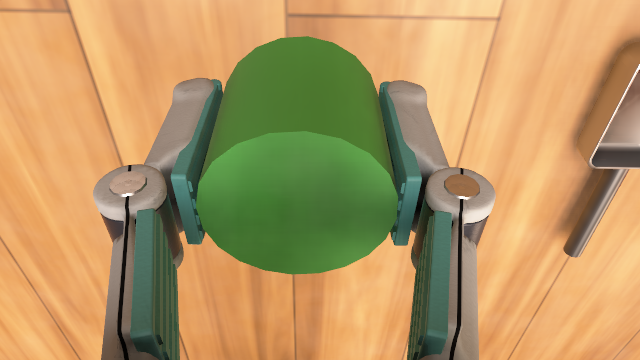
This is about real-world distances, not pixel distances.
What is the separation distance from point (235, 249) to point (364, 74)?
6.0cm

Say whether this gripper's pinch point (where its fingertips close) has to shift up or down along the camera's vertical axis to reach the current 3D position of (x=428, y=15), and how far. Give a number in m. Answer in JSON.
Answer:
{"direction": "up", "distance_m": 0.096}

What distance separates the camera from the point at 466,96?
34.6 centimetres

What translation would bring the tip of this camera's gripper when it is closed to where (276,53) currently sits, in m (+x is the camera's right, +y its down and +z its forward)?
(-0.006, -0.022, -0.013)

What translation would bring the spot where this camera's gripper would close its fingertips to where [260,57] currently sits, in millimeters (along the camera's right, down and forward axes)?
(-10, -21, -11)

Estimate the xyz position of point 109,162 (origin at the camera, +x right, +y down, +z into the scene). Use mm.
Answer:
(-174, -14, 386)

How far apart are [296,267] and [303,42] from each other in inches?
2.40

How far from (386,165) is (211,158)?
39 millimetres

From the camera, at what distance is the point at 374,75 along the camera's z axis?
334mm

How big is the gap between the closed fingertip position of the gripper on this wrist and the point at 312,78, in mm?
27

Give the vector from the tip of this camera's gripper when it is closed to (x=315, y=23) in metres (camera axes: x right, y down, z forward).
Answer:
(0.003, -0.092, 0.172)

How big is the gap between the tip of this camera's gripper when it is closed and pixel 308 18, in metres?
0.195

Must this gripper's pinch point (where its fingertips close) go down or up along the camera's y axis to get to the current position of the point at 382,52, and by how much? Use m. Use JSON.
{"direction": "up", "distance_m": 0.076}

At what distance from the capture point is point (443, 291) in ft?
0.272

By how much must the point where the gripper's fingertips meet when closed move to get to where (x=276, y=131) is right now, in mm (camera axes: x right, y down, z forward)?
(-3, 2, -40)

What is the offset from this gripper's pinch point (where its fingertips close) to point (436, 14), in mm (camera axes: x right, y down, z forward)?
(82, -96, 169)

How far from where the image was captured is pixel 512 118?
360mm

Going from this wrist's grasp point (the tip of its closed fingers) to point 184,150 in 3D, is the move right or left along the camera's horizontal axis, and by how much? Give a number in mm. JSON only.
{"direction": "left", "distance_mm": 27}

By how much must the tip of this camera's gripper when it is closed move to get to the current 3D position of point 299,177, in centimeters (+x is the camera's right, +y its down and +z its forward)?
(0.1, 1.1, -3.2)

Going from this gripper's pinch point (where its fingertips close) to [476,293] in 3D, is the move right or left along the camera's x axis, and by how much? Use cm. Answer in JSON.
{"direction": "right", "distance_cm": 3.7}
